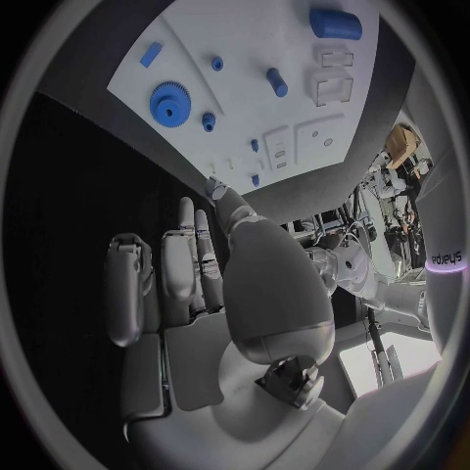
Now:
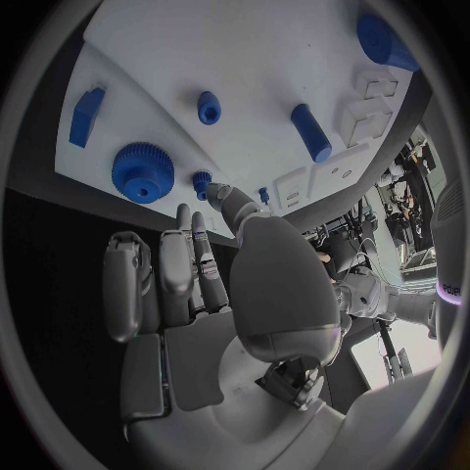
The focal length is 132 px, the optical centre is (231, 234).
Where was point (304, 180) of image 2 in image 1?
[288, 139]
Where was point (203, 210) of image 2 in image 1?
[206, 151]
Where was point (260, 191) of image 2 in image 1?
[252, 142]
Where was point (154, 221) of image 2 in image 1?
[166, 157]
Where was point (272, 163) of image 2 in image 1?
[259, 115]
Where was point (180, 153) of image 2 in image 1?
[197, 94]
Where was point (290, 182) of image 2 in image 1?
[275, 137]
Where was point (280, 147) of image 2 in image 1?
[262, 98]
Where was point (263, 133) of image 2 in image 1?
[249, 86]
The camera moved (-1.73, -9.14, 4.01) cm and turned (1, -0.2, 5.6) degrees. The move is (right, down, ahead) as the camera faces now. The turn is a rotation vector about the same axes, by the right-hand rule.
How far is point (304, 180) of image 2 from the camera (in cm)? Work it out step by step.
In image 1: (288, 139)
Lens distortion: too large to triangulate
Estimated depth ~ 19.0 cm
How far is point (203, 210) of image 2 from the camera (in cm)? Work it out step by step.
In image 1: (206, 151)
Lens distortion: too large to triangulate
Estimated depth ~ 20.2 cm
